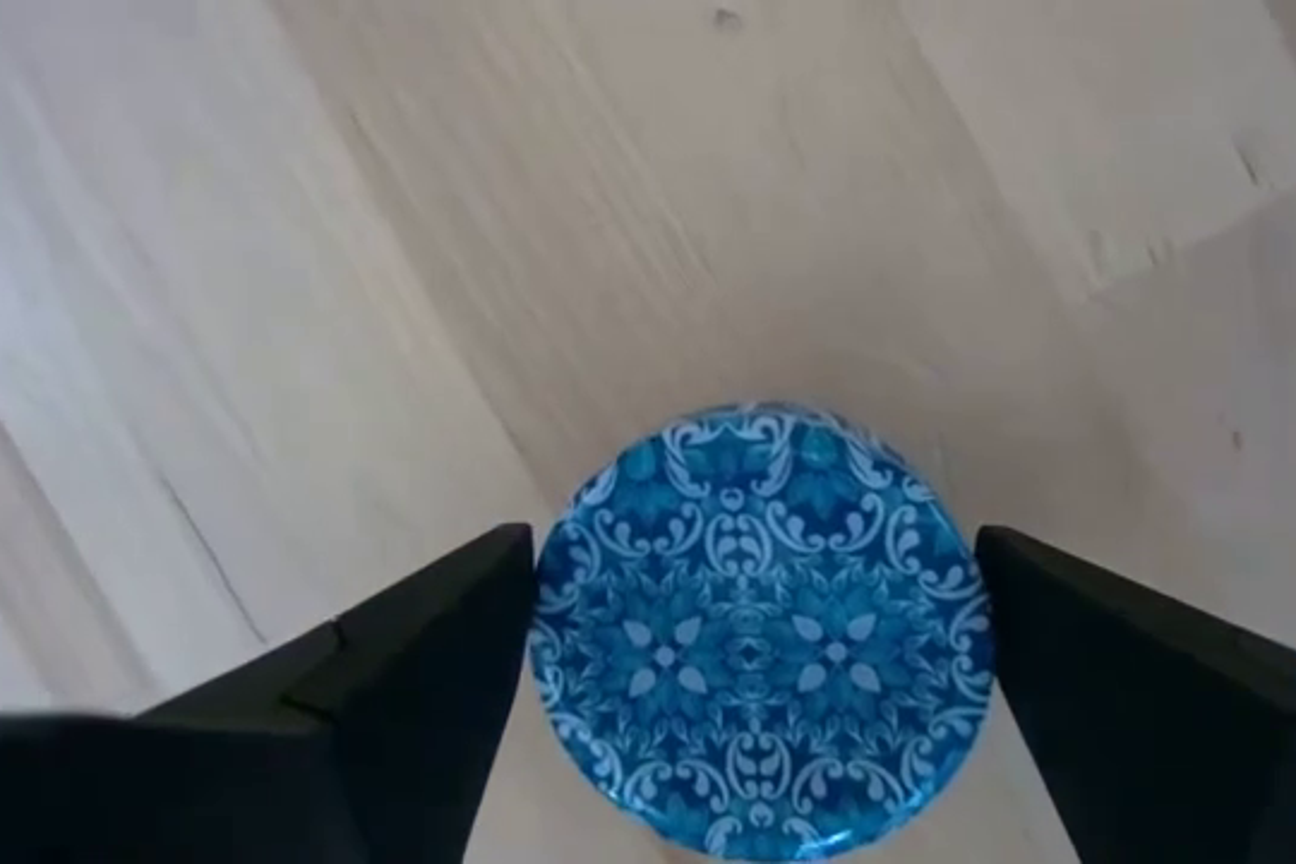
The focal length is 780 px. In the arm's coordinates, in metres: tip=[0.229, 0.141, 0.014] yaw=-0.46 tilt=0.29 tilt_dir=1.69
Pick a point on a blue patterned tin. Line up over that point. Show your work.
Blue patterned tin: pixel (752, 630)
Where the gripper would land: (765, 558)
Gap right in the picture: about 0.000 m
Gap up in the picture: about -0.007 m
Picture right, in the arm's axes = (cos(yaw), sin(yaw)) = (cos(-0.46), sin(-0.46)) = (0.896, -0.444)
Picture up, in the arm's axes = (-sin(yaw), cos(yaw)) = (0.444, 0.896)
Move = gap right * picture right + gap up * picture up = 0.000 * (0.896, -0.444) + (-0.007) * (0.444, 0.896) = (-0.003, -0.006) m
New position = tip + move = (0.229, 0.141) + (-0.003, -0.006) = (0.226, 0.135) m
Distance to move = sqrt((-0.003)^2 + (-0.006)^2) = 0.007 m
Lined up to begin with (within 0.02 m)? 0.007 < 0.02, so yes
